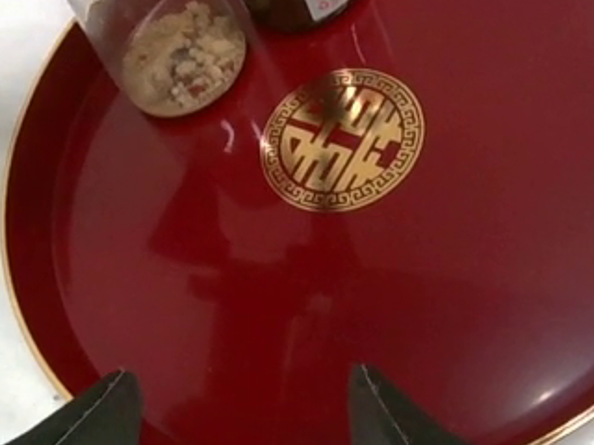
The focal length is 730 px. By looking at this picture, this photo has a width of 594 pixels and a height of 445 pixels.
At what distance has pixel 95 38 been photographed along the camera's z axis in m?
0.309

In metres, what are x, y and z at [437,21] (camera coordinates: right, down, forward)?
(0.060, -0.086, 0.325)

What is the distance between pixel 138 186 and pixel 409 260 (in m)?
0.131

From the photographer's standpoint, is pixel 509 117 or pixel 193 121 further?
pixel 193 121

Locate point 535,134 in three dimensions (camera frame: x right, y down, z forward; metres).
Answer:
(0.091, -0.033, 0.286)

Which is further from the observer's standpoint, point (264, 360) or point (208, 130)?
point (208, 130)

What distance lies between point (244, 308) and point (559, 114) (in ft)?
0.468

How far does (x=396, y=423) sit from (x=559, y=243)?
0.176 m

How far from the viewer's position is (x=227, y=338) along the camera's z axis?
28.5 cm

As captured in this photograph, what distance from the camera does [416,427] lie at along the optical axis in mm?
105

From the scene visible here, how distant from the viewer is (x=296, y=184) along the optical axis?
30.8 centimetres

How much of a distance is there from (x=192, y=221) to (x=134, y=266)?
0.032 m

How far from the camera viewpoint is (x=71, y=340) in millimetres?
301

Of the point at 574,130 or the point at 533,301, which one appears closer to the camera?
the point at 533,301

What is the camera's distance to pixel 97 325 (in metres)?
0.305

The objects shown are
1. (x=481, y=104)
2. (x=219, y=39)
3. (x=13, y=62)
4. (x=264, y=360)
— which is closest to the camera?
(x=264, y=360)

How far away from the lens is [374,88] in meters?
0.319

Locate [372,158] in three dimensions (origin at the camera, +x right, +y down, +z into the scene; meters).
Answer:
(0.030, -0.025, 0.303)

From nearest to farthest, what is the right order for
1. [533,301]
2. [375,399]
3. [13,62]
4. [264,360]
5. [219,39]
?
1. [375,399]
2. [533,301]
3. [264,360]
4. [219,39]
5. [13,62]

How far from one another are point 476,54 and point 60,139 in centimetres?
19.6

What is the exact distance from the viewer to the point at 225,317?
289 mm

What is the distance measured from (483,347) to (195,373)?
109 millimetres

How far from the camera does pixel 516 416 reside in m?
0.238
